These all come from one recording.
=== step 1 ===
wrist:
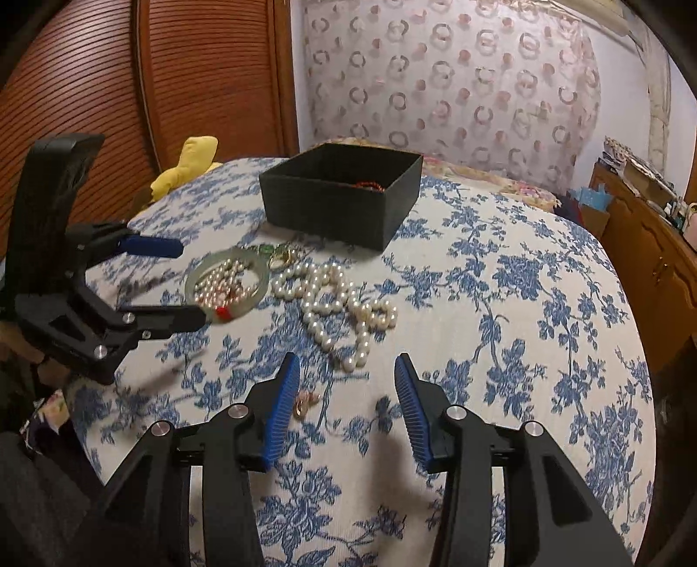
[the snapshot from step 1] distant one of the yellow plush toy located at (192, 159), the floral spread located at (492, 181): The floral spread
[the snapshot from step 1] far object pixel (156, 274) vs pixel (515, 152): Pixel (515, 152)
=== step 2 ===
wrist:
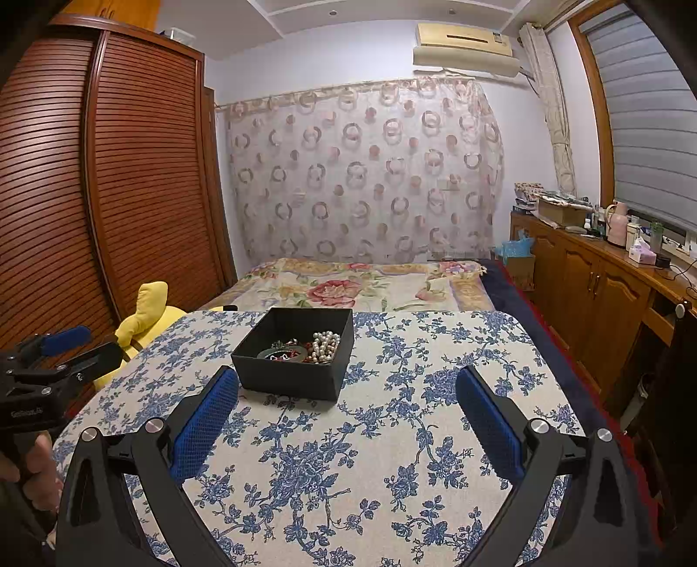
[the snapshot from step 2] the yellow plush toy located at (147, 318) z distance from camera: 60.9 cm
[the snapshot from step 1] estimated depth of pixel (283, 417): 8.3 cm
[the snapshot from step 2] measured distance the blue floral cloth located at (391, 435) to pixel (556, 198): 176.9 cm
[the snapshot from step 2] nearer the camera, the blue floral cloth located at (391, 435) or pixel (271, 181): The blue floral cloth located at (391, 435)
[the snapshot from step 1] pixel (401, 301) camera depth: 18.9 cm
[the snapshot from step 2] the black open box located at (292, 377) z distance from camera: 28.8 cm
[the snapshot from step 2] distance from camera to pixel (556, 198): 122.3 cm
